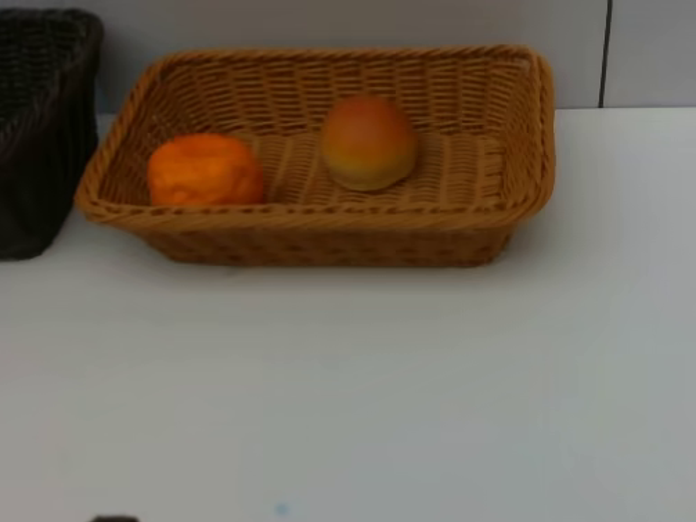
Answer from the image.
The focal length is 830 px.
1. If the camera pans left, will the dark basket near (47, 47) drift toward the middle of the frame?
yes
2. To remove the part of the dark basket near (47, 47) from the shot by discarding one half, left or right, which half goes?
left
